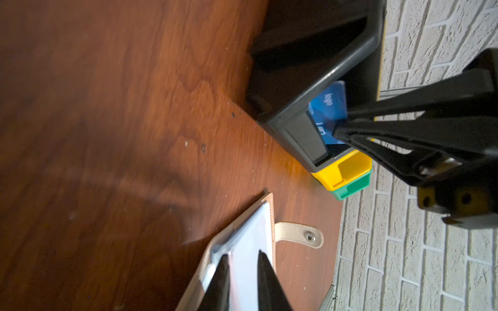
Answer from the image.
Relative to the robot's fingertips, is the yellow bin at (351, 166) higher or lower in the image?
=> Higher
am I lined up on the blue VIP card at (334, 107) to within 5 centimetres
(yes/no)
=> No
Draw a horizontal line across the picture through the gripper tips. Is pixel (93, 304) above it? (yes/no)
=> No
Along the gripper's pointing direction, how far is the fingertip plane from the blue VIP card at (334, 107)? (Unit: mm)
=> Around 82 millimetres
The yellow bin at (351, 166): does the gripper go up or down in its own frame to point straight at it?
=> Down
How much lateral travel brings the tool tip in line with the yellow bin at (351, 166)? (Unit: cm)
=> 17.3 centimetres right
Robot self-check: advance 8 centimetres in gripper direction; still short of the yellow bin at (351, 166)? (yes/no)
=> Yes
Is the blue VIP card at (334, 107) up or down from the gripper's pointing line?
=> Up
